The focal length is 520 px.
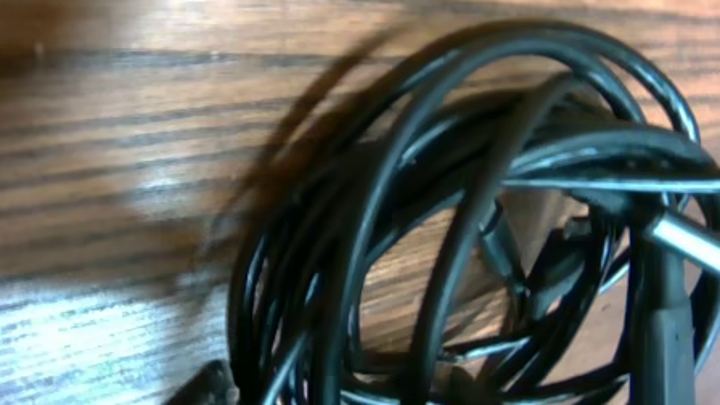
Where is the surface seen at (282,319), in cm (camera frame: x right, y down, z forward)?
(-1.5, 2.2, 9.8)

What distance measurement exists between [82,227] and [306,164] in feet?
0.132

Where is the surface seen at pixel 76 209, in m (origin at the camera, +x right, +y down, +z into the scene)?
(-0.046, 0.001, 0.082)

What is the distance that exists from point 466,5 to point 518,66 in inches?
0.80

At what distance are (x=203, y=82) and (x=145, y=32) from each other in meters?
0.011

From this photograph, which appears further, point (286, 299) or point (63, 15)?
point (286, 299)

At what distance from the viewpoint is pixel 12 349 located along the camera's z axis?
0.289 feet

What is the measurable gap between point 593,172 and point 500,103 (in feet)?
0.067

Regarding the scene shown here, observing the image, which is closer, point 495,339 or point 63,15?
point 63,15

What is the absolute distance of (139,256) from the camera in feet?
0.301

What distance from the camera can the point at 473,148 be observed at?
92 millimetres

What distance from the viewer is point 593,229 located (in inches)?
5.00

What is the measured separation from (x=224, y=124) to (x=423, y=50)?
0.133ft

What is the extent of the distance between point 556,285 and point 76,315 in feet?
0.365

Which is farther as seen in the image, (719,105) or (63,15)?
(719,105)

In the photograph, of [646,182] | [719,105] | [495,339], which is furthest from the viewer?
[719,105]

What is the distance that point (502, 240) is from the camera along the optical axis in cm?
13.3

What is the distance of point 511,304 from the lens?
0.163 meters

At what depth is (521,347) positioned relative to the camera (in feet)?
0.466

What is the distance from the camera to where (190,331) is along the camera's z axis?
106 mm

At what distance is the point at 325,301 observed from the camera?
0.081m

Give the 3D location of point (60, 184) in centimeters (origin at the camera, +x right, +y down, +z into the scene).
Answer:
(-4.6, -0.3, 7.9)

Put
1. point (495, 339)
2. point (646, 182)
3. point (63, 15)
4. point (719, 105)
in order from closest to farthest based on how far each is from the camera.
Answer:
point (63, 15) < point (646, 182) < point (495, 339) < point (719, 105)
